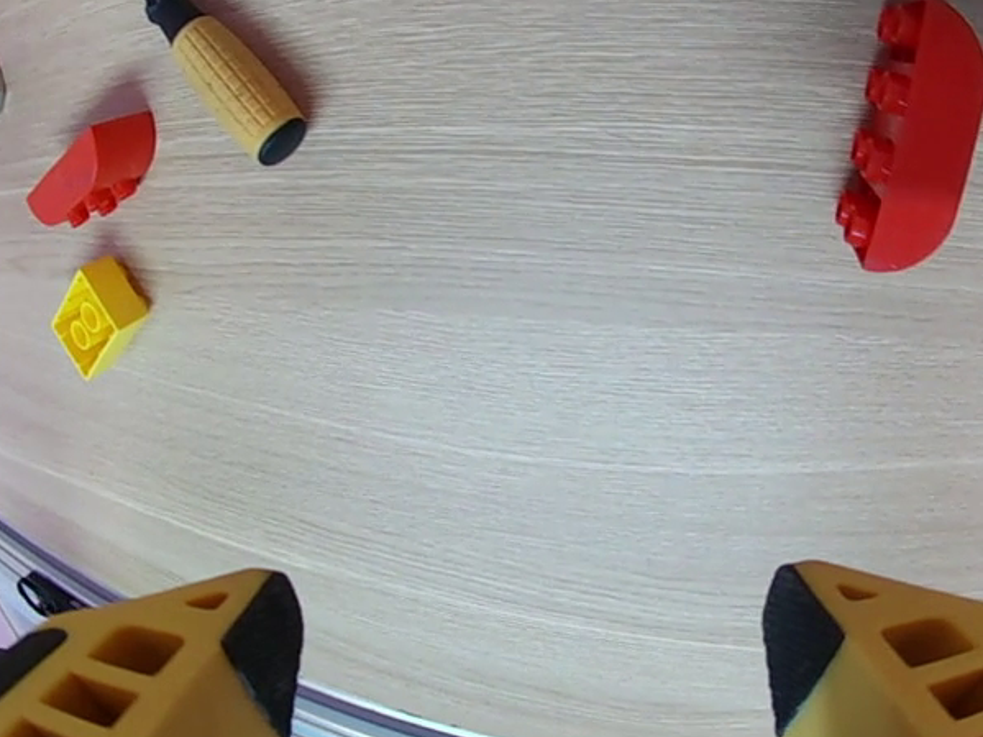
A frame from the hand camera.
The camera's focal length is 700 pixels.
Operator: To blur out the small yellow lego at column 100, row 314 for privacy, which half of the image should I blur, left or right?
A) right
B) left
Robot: B) left
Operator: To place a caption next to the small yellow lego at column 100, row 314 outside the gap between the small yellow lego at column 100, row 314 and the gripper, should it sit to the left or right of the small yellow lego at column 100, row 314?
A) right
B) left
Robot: B) left
